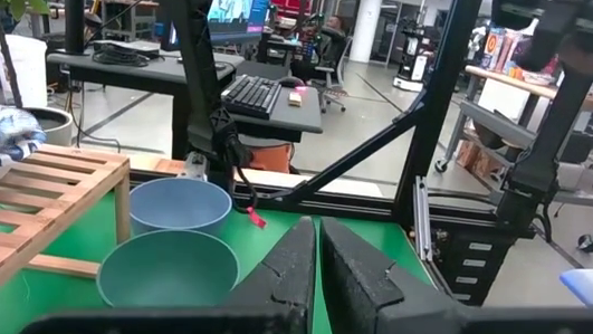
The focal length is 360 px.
### Which one is closer to the lens, point (x=1, y=172) or point (x=281, y=12), in this image?
[a] point (x=1, y=172) [b] point (x=281, y=12)
a

### Which one is closer to the lens, point (x=11, y=216) or point (x=84, y=64), in this image?
[a] point (x=84, y=64) [b] point (x=11, y=216)
b

### Which one is closer to the lens, point (x=336, y=162) or point (x=28, y=209), in this image?
[a] point (x=336, y=162) [b] point (x=28, y=209)
b

### Depth of point (x=469, y=184) from the viewer?
[a] 200.9 inches [b] 130.5 inches
b

### What's the length of the vector from point (x=84, y=64) to point (x=1, y=172)?
[a] 19.7 inches [b] 8.1 inches [c] 12.6 inches [d] 30.9 inches
d

